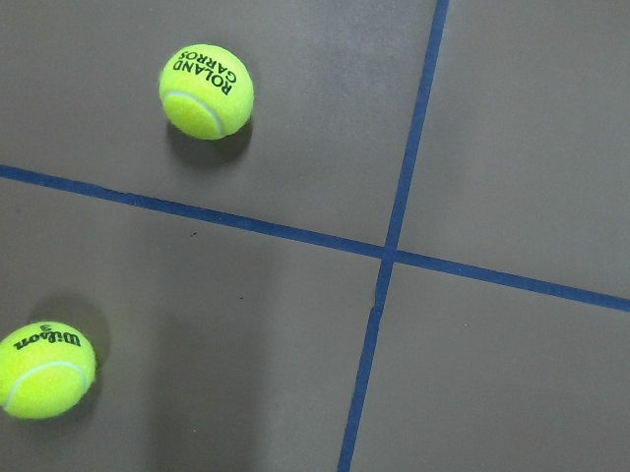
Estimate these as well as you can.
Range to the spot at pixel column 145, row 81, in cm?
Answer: Estimated at 37.4 cm.
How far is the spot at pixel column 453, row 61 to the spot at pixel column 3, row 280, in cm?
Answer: Approximately 40.9 cm.
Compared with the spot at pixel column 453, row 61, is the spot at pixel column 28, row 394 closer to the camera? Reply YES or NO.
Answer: YES
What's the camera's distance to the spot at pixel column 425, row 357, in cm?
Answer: Roughly 36.8 cm from the viewpoint.
